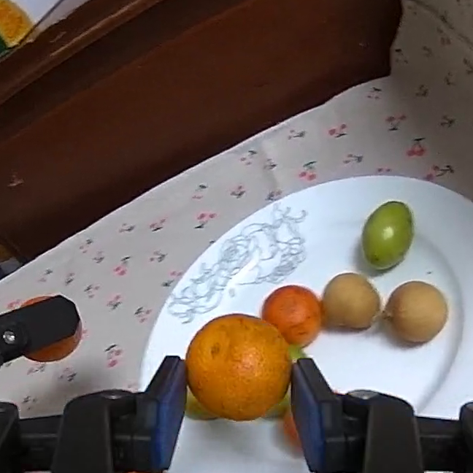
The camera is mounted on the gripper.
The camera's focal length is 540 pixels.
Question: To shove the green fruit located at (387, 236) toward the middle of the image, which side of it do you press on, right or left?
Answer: Right

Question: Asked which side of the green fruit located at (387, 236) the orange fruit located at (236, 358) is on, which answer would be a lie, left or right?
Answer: Right

